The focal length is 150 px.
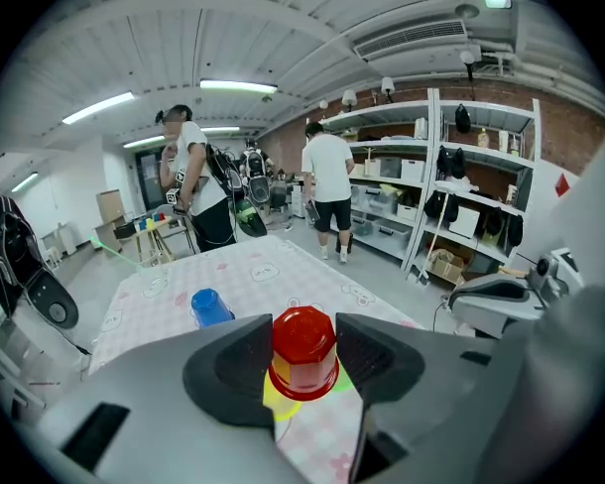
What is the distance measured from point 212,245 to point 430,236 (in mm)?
2459

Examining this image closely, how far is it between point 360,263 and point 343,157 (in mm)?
1260

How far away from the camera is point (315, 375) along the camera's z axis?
8.4cm

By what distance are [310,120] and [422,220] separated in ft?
10.568

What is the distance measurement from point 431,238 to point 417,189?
2.245 ft

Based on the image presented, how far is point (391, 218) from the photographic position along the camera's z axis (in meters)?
1.605

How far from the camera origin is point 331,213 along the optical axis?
5.417 ft

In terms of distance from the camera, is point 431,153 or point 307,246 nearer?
point 431,153

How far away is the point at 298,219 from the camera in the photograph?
3367 mm

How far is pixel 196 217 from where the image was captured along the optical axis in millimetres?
912

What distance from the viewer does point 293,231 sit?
9.080 ft

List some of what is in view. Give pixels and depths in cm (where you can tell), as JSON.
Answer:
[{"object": "blue cup", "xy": [211, 308], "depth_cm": 21.2}, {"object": "green cup", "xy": [344, 382]}, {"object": "yellow cup", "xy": [271, 400]}, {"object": "upturned red cup", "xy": [303, 356], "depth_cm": 8.3}]

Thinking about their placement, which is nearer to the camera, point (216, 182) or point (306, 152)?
point (216, 182)

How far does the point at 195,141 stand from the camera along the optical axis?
0.693 meters

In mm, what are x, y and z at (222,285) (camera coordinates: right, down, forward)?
(-208, 113, 358)

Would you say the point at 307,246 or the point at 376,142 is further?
the point at 307,246

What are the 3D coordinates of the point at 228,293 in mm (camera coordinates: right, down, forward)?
(-180, 125, 335)

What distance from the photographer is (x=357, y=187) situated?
71.05 inches
